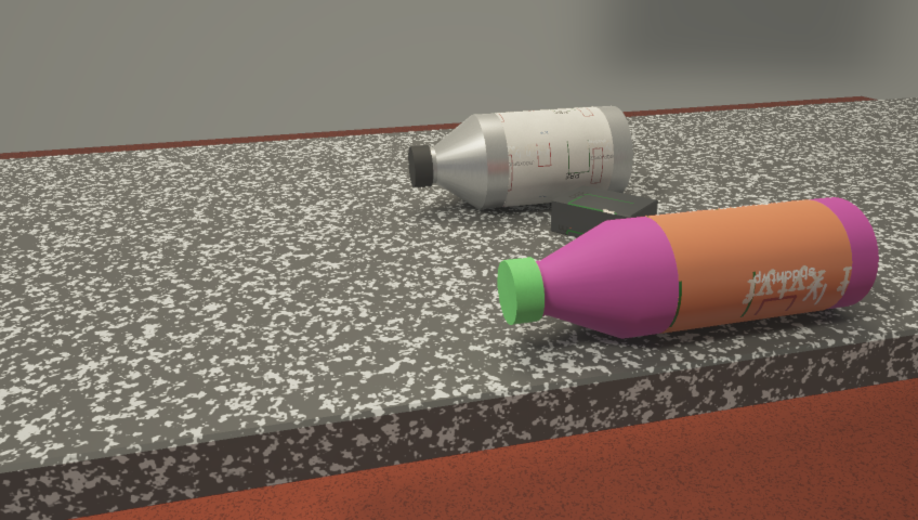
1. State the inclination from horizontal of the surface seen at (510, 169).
86 degrees
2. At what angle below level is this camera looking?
23 degrees
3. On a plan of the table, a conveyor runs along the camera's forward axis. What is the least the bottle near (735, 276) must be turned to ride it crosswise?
14 degrees
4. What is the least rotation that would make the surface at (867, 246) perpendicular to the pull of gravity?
61 degrees
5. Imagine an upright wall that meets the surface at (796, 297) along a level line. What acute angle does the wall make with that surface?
15 degrees
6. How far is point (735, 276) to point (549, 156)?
7.8 inches
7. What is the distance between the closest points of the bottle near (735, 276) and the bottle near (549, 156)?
5.5 inches
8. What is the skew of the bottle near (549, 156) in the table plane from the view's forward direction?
78 degrees
